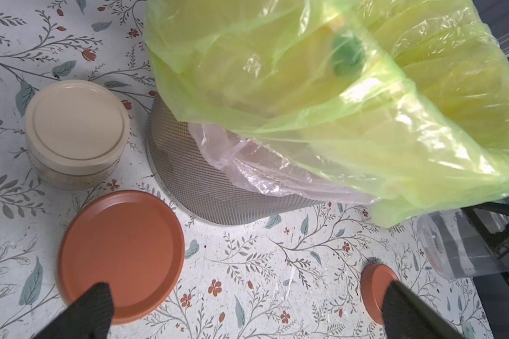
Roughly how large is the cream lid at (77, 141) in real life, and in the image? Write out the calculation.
Actual span: about 8.0 cm
Edges: (77, 80), (77, 175)
Span in pixels = 175 - 80 = 95 px
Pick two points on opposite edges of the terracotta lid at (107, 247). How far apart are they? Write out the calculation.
Actual span: about 7.9 cm
Edges: (67, 230), (178, 279)
Span in pixels = sqrt((178 - 67)^2 + (279 - 230)^2) = 121 px
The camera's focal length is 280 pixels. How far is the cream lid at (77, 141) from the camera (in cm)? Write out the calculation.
Distance = focal length * actual span / span in pixels = 280 * 8.0 / 95 = 23.6 cm
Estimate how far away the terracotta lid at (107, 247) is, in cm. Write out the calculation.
Distance = focal length * actual span / span in pixels = 280 * 7.9 / 121 = 18.3 cm
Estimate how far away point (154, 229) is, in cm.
20.2
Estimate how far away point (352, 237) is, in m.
0.477
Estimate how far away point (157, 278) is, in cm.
19.1
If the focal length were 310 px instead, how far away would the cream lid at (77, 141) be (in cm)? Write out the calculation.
Distance = focal length * actual span / span in pixels = 310 * 8.0 / 95 = 26.1 cm
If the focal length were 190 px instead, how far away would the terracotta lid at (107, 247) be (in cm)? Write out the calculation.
Distance = focal length * actual span / span in pixels = 190 * 7.9 / 121 = 12.4 cm
